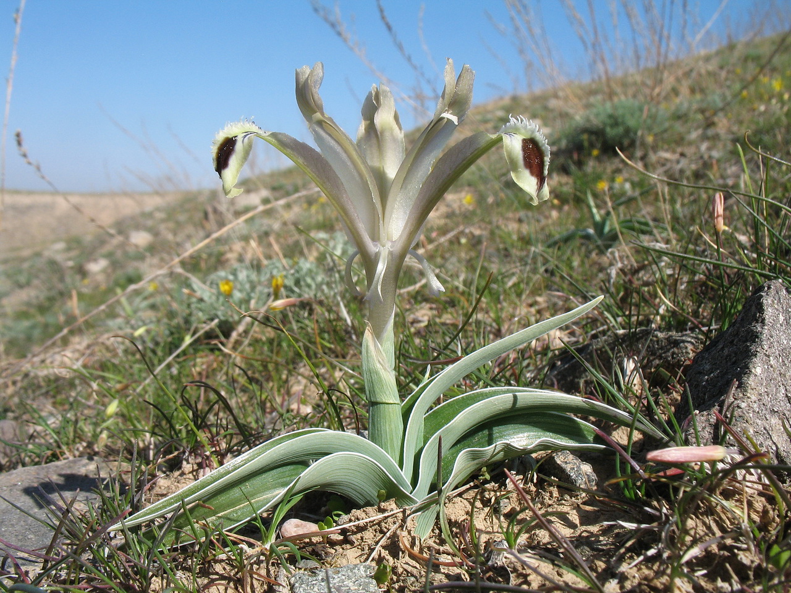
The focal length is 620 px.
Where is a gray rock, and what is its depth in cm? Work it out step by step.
Position in the image: (570, 471)
Endpoints: (544, 459), (598, 482)
Size in pixels = sqrt((598 - 544)^2 + (482 - 459)^2) = 59 px
Real size ≈ 2.0 cm
Distance = focal length * real size / size in pixels = 620 * 2.0 / 59 = 21.0 cm
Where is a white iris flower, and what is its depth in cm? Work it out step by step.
Position in the image: (389, 172)
Endpoints: (217, 172), (545, 172)
Size in pixels = 545 - 217 = 328 px
Real size ≈ 10.6 cm
Distance = focal length * real size / size in pixels = 620 * 10.6 / 328 = 20.0 cm
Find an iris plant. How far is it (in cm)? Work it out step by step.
Position in the image: (381, 250)
Endpoints: (369, 503), (448, 60)
Size in pixels = sqrt((448 - 369)^2 + (503 - 60)^2) = 450 px
Real size ≈ 14.6 cm
Distance = focal length * real size / size in pixels = 620 * 14.6 / 450 = 20.1 cm
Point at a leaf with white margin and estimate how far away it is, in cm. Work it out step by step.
Position in the image: (263, 464)
Endpoints: (112, 528), (372, 443)
Size in pixels = sqrt((372 - 112)^2 + (528 - 443)^2) = 274 px
Real size ≈ 8.4 cm
Distance = focal length * real size / size in pixels = 620 * 8.4 / 274 = 19.0 cm
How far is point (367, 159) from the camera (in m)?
0.212
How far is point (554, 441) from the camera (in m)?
0.201
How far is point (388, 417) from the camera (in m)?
0.202
